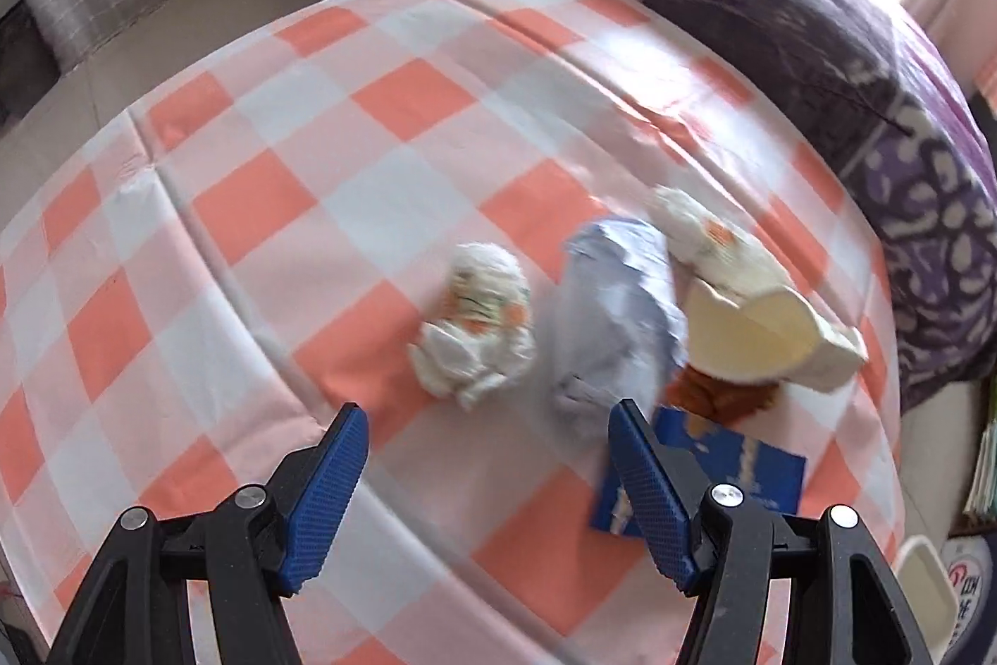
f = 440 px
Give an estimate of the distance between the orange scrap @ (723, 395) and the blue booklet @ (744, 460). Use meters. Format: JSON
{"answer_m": 0.031}
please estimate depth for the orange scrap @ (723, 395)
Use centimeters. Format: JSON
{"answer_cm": 16.8}
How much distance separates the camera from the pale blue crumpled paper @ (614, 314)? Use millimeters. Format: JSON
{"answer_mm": 148}
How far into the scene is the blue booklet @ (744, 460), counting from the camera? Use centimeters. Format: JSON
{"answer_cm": 15.8}
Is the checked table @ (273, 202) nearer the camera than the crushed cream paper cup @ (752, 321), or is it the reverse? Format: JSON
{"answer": "crushed cream paper cup"}
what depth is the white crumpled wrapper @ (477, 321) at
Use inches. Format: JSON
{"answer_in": 6.2}
